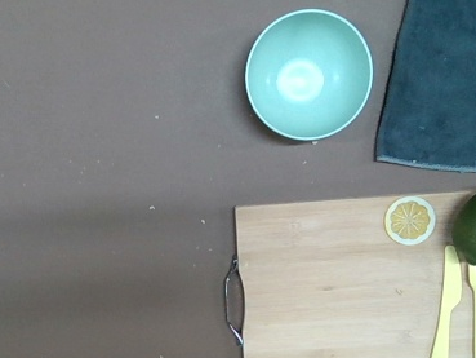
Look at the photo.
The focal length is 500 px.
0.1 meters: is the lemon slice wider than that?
No.
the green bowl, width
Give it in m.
Around 0.136 meters.
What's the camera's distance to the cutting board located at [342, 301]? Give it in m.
Around 0.610 meters.
